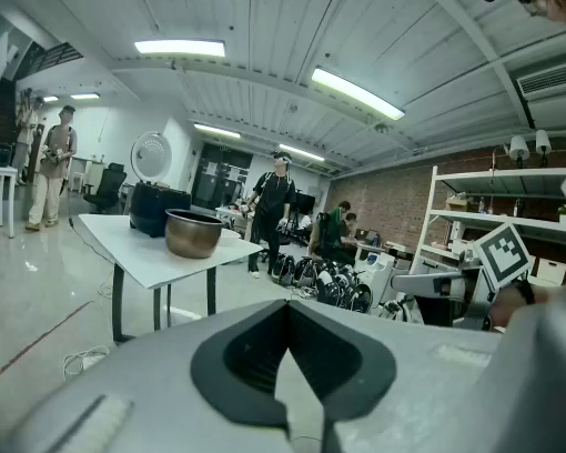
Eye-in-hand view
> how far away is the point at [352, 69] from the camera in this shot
I'd estimate 142.9 cm.
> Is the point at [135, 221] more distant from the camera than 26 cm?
Yes.
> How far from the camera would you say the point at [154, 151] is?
68.8 cm, roughly.
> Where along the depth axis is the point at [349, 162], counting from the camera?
That's 428.0 cm.
